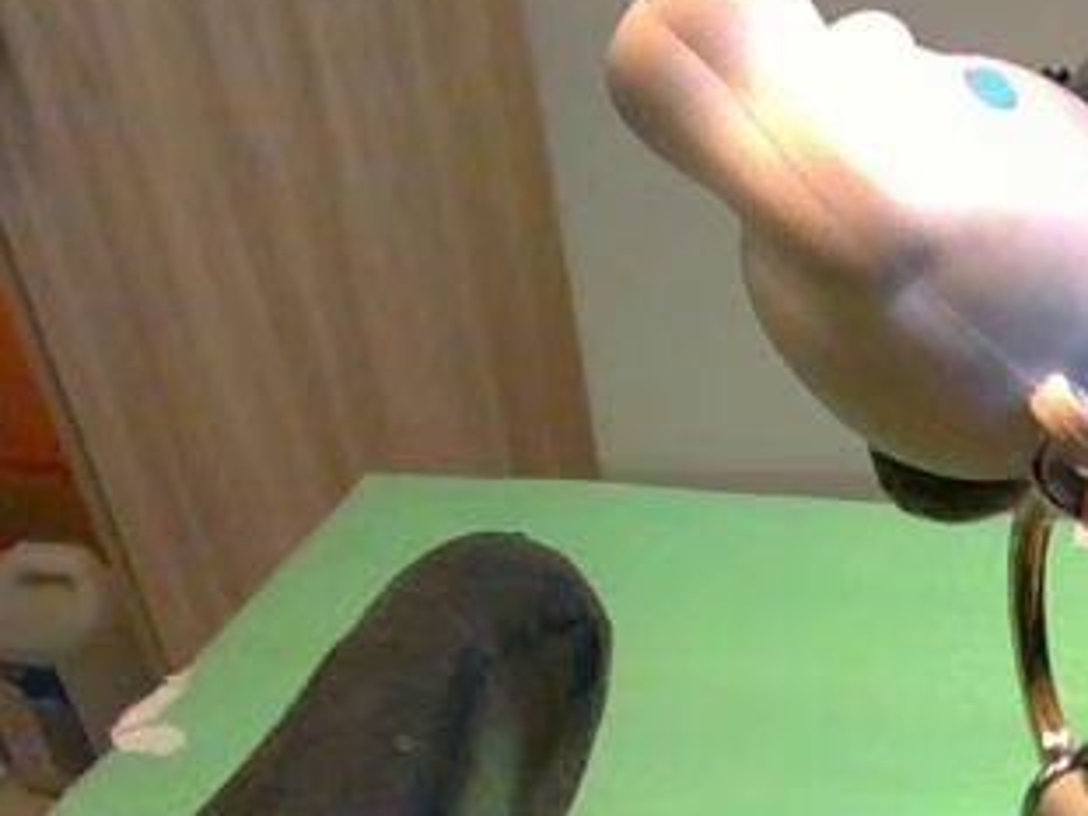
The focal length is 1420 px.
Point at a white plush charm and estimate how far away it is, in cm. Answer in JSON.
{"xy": [956, 260], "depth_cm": 9.0}
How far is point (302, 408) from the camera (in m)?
1.012
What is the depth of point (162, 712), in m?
0.681
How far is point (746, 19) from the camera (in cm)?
9.4
